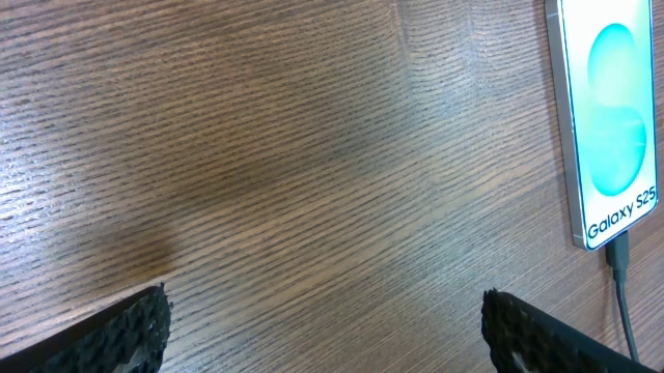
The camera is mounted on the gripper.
(1) The phone on the left side of the tool? (yes/no)
Solution: no
(2) Is the phone beyond where the jaws end up after a 7 inches advance along their pointing direction? (yes/no)
Solution: no
